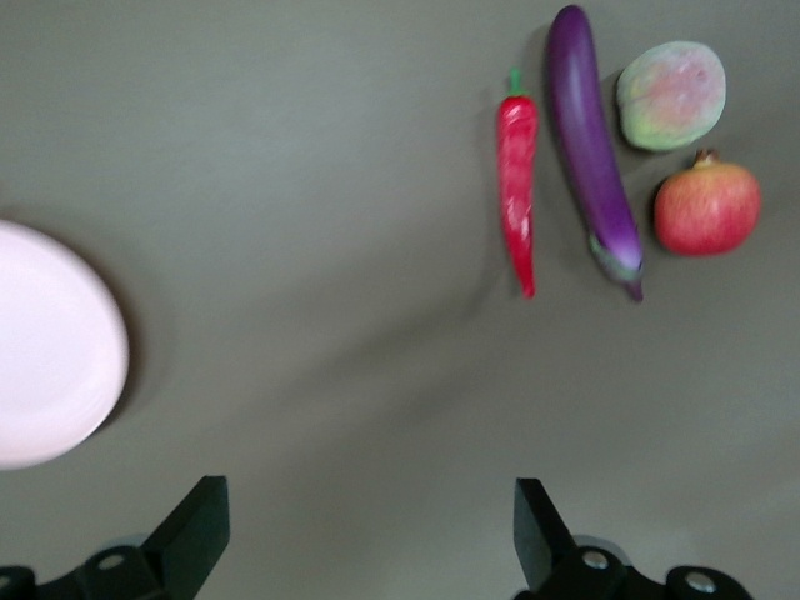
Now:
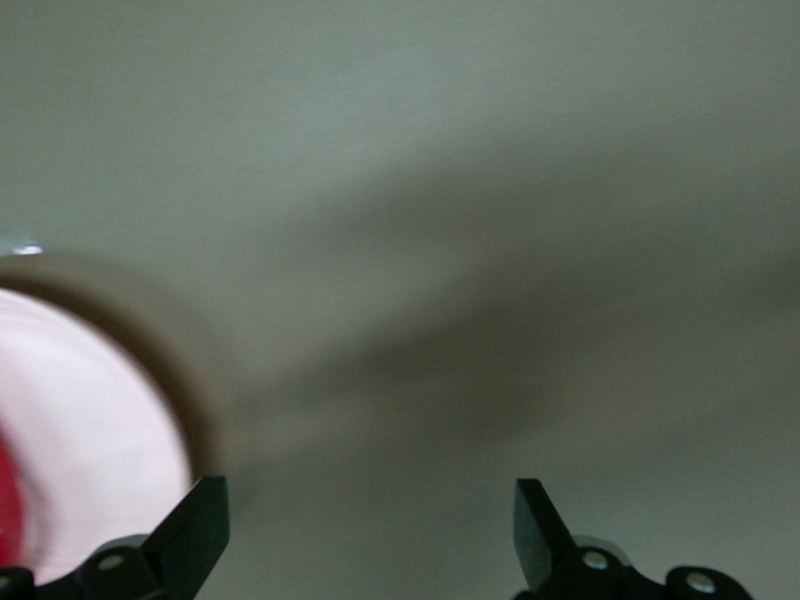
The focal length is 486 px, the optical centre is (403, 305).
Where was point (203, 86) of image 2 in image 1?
[133, 99]
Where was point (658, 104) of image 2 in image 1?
[392, 104]
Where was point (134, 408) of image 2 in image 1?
[94, 302]
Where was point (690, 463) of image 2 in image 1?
[451, 316]
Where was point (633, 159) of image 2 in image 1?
[384, 134]
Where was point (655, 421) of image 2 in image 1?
[425, 290]
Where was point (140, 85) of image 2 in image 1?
[94, 99]
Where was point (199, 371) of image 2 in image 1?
[137, 279]
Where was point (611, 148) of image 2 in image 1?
[371, 128]
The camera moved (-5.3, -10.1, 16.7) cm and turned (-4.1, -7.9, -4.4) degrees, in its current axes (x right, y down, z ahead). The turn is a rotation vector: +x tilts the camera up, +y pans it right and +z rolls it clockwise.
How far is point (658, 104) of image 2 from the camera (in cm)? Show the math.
In image 1: (392, 104)
Lens distortion: small
Corrected for the turn = (392, 104) rotated by (4.1, 7.9, 4.4) degrees = (478, 62)
Disparity in x = 478 - 658 = -180 px
Pixels from centre = 478 - 403 = 75 px
Depth = (focal length * move right - pixels from centre * move ahead) / disparity = (486 * (-5.3) - 75 * 16.7) / (-180) = (-2575.8 - 1252.5) / (-180) = -3828.3 / (-180) = 21.3 cm
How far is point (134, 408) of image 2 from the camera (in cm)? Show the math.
In image 1: (94, 302)
Lens distortion: small
Corrected for the turn = (94, 302) rotated by (4.1, 7.9, 4.4) degrees = (182, 249)
Disparity in y = 249 - 408 = -159 px
Pixels from centre = 249 - 305 = -56 px
Depth = (focal length * move down - pixels from centre * move ahead) / disparity = (486 * (-10.1) - (-56) * 16.7) / (-159) = (-4908.6 - (-935.2)) / (-159) = -3973.4 / (-159) = 25.0 cm
